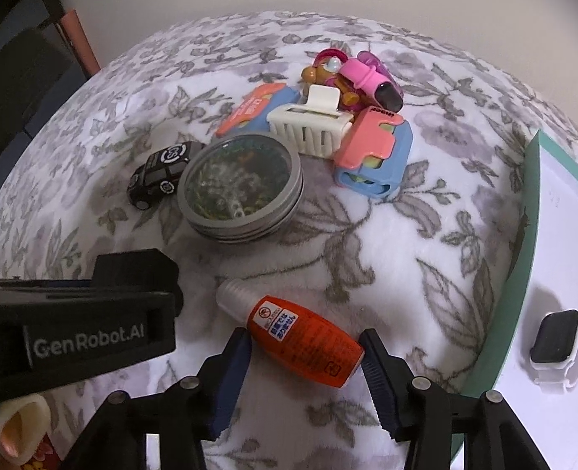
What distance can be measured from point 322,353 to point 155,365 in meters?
0.098

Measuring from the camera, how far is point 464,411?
53 mm

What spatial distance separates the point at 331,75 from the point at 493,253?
0.579 ft

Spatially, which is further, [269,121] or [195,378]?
[269,121]

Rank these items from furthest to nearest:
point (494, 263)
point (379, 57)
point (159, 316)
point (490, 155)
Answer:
point (379, 57)
point (490, 155)
point (494, 263)
point (159, 316)

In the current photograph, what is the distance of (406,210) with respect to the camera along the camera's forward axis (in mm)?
146

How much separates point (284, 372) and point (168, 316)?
0.068 m

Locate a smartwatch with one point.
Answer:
(555, 337)

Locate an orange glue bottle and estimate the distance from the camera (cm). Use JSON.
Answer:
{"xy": [302, 339], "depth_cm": 10.0}

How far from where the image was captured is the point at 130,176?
0.630 feet

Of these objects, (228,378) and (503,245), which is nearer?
(228,378)

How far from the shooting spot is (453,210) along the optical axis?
143 millimetres

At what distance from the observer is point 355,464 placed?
8.6cm

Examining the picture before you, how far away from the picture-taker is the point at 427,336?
0.112 meters

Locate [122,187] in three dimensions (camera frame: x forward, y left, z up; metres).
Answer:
(0.188, 0.144, 0.045)

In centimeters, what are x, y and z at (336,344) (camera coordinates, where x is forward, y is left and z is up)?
(9.6, -1.9, -4.4)

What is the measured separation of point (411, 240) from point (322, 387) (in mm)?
94

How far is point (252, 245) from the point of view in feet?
0.482

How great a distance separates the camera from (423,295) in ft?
0.400
